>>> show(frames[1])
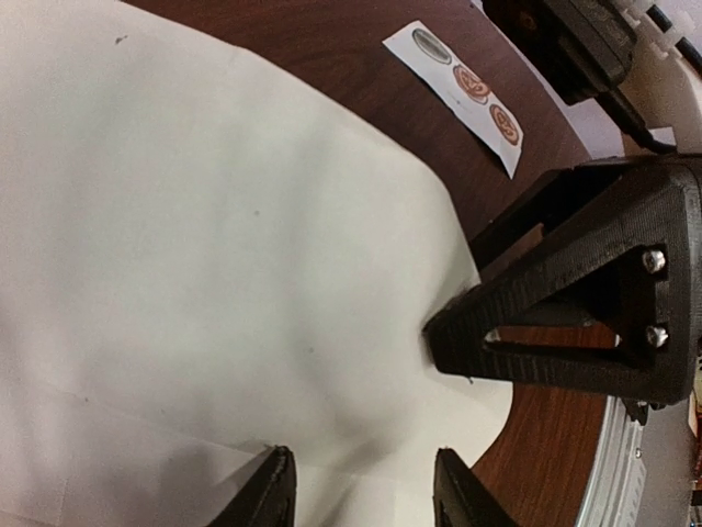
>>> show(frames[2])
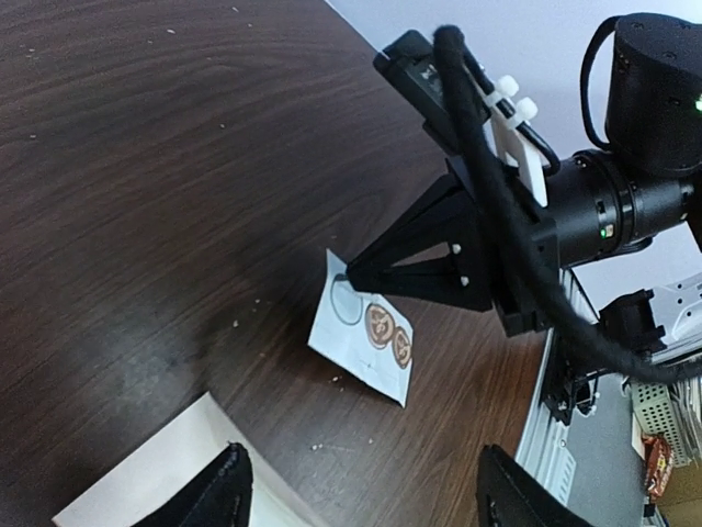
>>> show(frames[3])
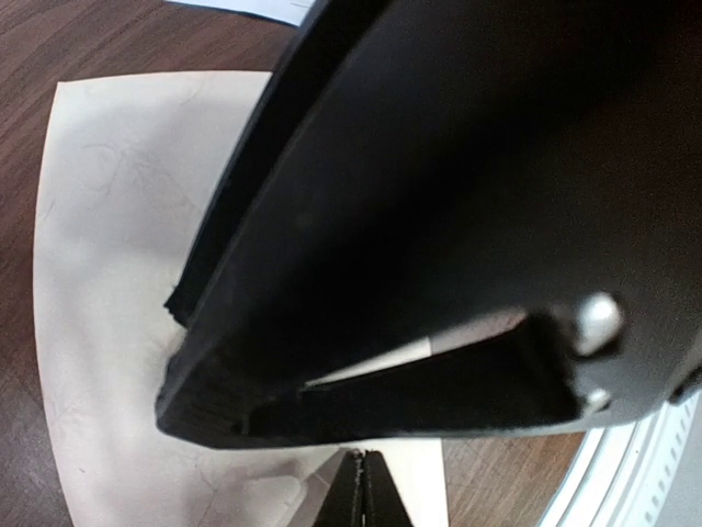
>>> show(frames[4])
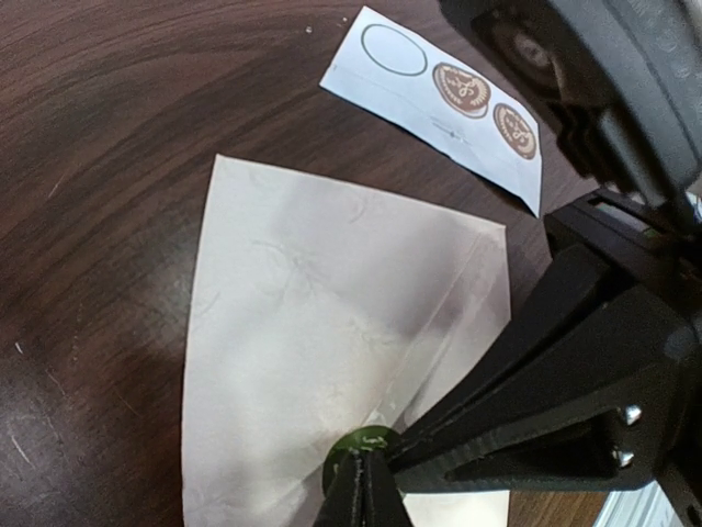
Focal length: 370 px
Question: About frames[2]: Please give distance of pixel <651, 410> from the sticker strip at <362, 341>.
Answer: 69.9 cm

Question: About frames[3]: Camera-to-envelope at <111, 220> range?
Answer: Roughly 8.3 cm from the viewpoint.

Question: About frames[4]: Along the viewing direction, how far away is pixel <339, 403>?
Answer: That's 9.9 cm.

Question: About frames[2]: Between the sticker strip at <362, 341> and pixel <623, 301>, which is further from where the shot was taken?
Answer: Pixel <623, 301>, it's more distant.

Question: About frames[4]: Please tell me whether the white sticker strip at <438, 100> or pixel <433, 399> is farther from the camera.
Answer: The white sticker strip at <438, 100> is further away.

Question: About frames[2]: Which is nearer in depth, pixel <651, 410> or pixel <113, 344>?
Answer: Pixel <113, 344> is closest.

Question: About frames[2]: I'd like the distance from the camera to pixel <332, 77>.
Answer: Approximately 39.1 cm.

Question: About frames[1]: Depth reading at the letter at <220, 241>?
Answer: Looks like 10.6 cm.

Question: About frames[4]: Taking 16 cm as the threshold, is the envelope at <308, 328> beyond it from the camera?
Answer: No

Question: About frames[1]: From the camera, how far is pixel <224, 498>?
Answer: About 8.3 cm from the camera.

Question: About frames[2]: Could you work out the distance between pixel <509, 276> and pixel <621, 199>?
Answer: Roughly 7.2 cm in a straight line.

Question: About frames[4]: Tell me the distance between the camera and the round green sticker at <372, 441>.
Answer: About 9.7 cm from the camera.

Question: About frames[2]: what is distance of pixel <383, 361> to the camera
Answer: About 24.7 cm.

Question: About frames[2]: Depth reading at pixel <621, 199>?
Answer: Roughly 15.0 cm from the viewpoint.

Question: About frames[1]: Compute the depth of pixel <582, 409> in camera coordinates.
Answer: Around 19.6 cm.

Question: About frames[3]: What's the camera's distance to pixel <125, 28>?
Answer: Roughly 8.9 cm.

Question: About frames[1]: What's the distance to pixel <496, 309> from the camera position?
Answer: Its depth is about 9.0 cm.

